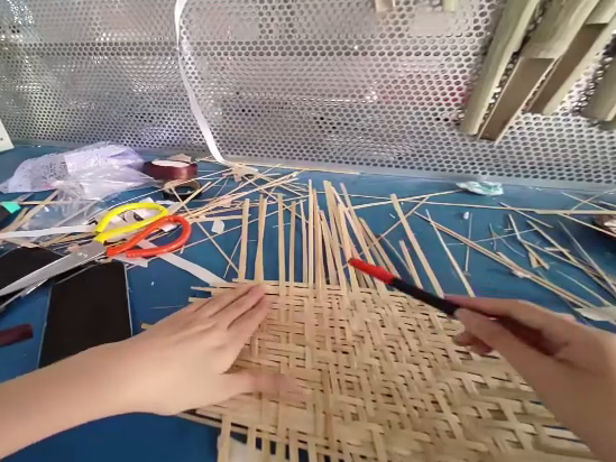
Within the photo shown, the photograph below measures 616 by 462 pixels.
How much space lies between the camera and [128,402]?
0.224m

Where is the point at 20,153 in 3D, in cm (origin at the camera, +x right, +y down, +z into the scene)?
(-60.5, -20.8, 59.9)

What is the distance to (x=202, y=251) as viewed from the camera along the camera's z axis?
41.3 cm

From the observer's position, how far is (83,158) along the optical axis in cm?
45.0

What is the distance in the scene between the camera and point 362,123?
660 mm

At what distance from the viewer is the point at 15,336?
0.279m

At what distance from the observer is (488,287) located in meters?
0.445

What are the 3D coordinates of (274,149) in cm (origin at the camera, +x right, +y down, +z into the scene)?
(-5.9, -20.0, 64.7)

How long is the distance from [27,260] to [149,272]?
14.2 cm

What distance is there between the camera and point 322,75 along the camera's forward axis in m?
0.611

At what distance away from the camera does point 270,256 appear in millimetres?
417

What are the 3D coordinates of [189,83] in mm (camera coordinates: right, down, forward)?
(-186, -323, 516)

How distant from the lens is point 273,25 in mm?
524

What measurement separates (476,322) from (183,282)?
0.242 m
